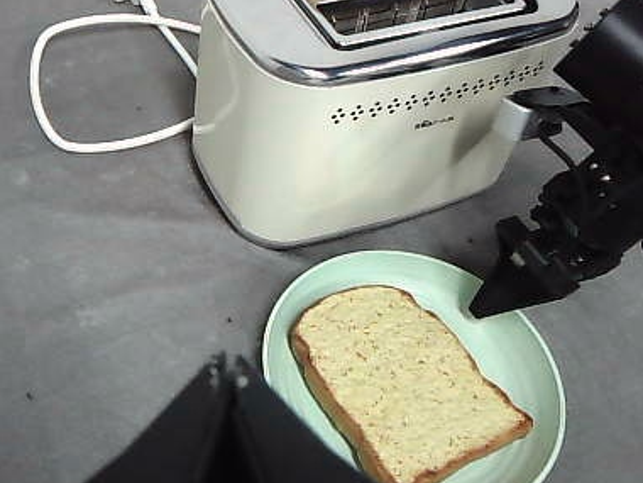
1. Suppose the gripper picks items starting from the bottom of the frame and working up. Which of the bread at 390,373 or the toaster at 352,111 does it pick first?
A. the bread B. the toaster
A
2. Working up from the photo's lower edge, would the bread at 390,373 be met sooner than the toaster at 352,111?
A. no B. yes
B
